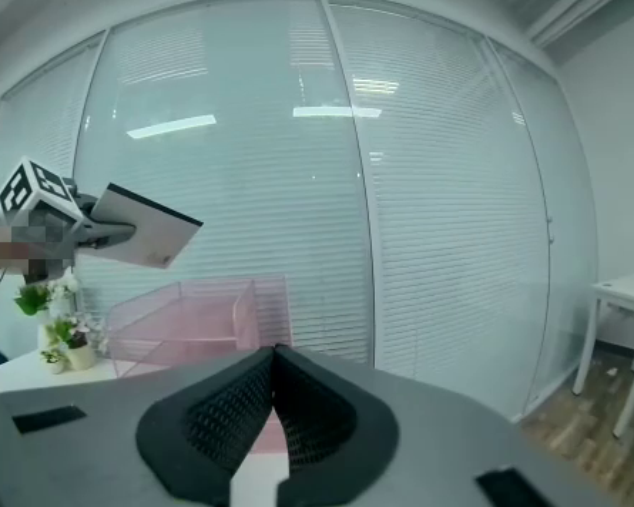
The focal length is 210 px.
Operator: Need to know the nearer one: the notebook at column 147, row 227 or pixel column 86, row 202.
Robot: Pixel column 86, row 202
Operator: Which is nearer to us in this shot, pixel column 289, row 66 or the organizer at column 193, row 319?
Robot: The organizer at column 193, row 319
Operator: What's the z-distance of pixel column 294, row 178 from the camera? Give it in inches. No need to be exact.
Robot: 25 inches
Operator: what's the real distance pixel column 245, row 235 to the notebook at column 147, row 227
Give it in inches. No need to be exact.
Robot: 13 inches
